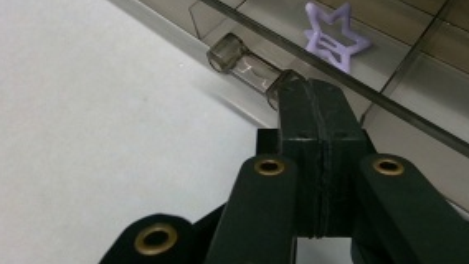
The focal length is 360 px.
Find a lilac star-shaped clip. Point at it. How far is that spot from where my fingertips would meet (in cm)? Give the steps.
Where the fingertips would meet: pixel (305, 106), depth ≈ 11.2 cm
Lilac star-shaped clip: pixel (324, 47), depth ≈ 14.2 cm
Forward = object depth - fingertip depth = 14.2 - 11.2 = 3.0 cm
Right of the fingertips ≈ 1.0 cm
Down from the fingertips ≈ -2.2 cm
Distance = sqrt(forward^2 + right^2 + down^2) = sqrt(3.0^2 + 1.0^2 + (-2.2)^2) = 3.9 cm
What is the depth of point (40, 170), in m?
0.120
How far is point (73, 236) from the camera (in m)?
0.108
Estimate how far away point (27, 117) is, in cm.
13.2
